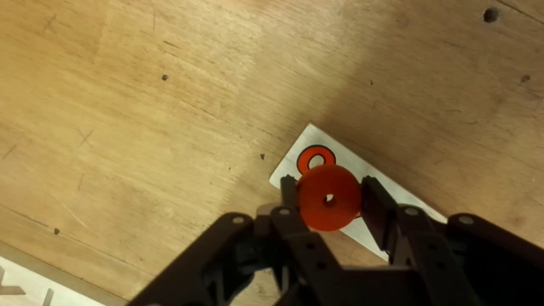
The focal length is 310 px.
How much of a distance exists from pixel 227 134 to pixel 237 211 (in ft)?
0.207

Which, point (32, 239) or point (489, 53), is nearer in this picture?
point (489, 53)

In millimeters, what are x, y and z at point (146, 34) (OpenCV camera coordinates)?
(-90, -86, 222)

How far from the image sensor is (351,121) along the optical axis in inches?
8.92

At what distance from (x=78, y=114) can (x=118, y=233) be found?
103 mm

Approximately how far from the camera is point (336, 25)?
0.692 ft

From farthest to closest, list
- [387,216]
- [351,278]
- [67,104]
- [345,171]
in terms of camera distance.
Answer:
[67,104] > [345,171] > [387,216] > [351,278]

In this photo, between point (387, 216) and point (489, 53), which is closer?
point (387, 216)

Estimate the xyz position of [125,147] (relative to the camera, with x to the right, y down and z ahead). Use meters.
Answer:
(-0.117, -0.006, 0.246)

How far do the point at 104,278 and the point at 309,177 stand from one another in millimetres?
228

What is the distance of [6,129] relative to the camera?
0.250m

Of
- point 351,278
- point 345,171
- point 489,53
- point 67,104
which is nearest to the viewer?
point 351,278

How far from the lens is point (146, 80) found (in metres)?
0.231

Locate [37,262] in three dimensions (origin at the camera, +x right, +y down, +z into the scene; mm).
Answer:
(-210, 95, 278)

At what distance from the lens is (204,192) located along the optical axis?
0.250 metres

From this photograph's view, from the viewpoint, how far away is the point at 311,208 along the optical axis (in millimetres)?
164

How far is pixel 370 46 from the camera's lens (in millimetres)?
212

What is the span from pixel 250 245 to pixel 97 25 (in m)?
0.204

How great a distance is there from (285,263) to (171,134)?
168 millimetres

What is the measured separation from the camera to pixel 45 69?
0.235 metres

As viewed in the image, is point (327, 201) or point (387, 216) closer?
point (387, 216)

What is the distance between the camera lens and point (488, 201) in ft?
0.765

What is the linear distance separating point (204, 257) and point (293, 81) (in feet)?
0.510
